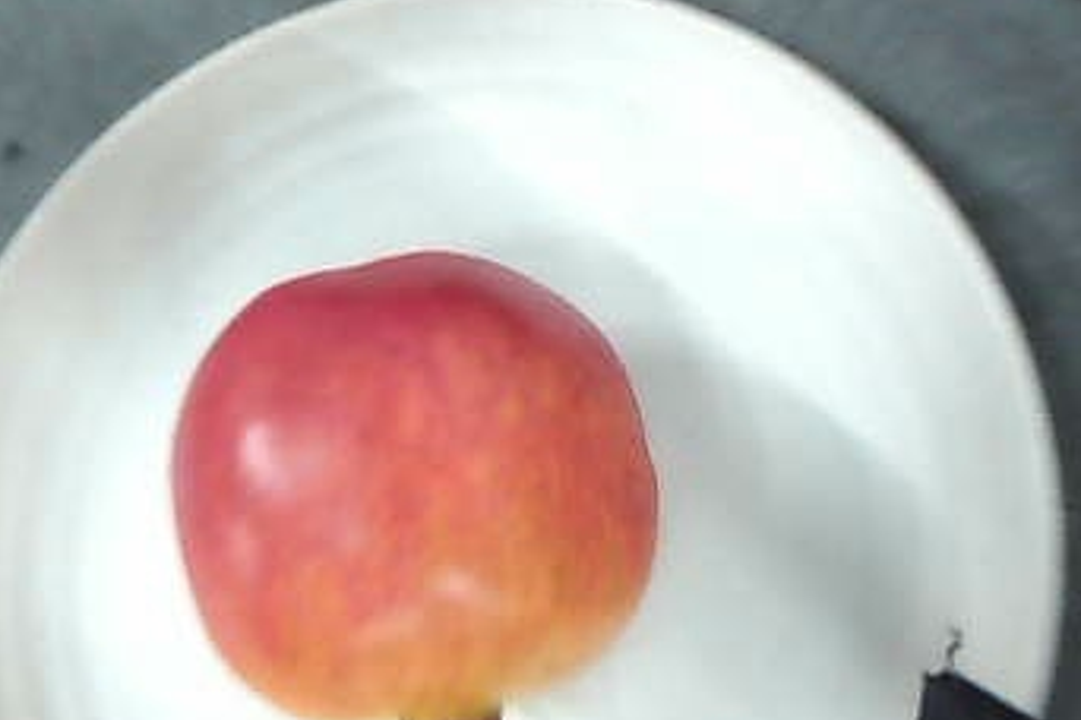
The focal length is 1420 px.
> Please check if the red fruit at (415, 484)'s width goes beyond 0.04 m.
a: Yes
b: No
a
